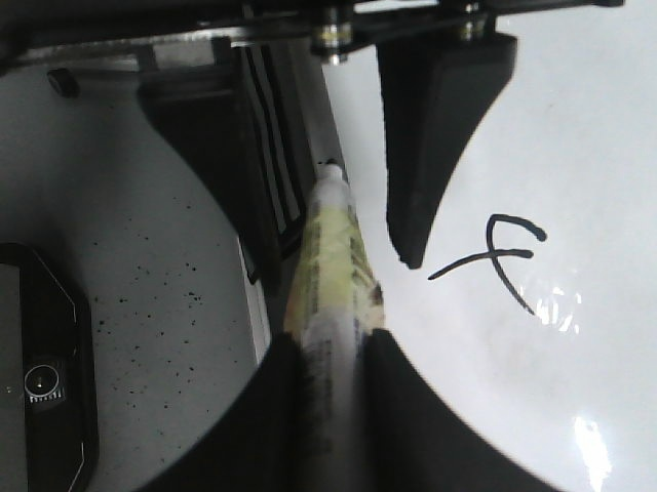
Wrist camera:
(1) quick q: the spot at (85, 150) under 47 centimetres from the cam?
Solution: No
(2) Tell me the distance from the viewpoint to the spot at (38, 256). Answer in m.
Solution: 0.880
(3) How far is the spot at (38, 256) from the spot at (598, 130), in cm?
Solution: 90.3
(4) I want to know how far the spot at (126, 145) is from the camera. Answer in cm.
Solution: 113.6
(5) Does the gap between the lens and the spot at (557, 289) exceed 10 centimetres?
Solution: Yes
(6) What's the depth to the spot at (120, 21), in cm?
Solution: 11.0
